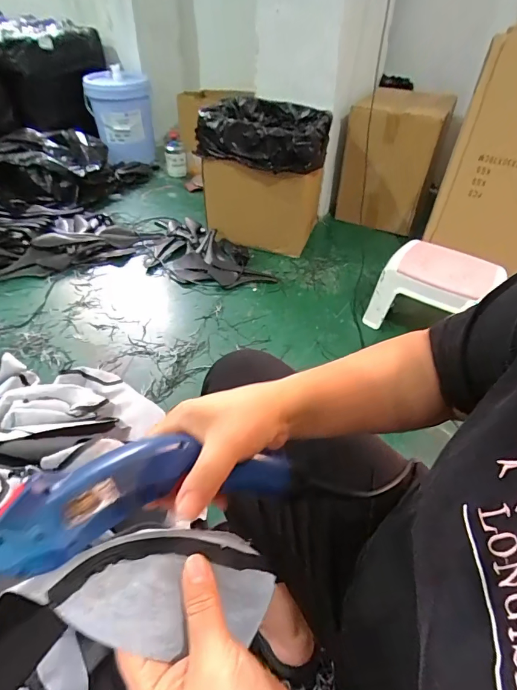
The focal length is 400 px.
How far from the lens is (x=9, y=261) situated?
128.0 centimetres

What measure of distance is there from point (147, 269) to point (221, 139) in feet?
1.580

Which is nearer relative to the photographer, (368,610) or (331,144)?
(368,610)

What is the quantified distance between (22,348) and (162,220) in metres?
0.798

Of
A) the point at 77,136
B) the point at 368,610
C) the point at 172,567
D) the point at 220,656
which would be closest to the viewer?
the point at 220,656

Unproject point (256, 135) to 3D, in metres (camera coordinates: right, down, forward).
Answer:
(-0.006, -0.629, 1.191)

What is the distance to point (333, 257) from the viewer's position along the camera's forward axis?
4.755 feet

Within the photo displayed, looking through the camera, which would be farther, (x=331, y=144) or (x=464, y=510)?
(x=331, y=144)

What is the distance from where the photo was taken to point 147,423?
0.908 meters

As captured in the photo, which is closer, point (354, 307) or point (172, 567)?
point (172, 567)

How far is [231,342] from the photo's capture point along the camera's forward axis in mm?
1126

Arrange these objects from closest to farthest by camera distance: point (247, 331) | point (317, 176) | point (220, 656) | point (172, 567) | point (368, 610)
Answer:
1. point (220, 656)
2. point (172, 567)
3. point (368, 610)
4. point (247, 331)
5. point (317, 176)

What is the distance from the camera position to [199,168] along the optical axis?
186.9 cm

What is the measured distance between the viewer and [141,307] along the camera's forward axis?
1.204 meters

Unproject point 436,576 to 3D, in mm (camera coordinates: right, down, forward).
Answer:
(101, 131, 225)

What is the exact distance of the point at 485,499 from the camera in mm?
216

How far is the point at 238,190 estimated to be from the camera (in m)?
1.279

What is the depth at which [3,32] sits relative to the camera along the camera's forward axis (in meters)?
1.513

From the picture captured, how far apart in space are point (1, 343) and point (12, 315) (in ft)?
0.366

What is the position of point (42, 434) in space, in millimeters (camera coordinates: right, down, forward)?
(-427, 178, 784)

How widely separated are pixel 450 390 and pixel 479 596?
0.194 metres

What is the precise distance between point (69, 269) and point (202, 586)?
4.246 feet

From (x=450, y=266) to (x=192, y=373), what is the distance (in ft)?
2.397
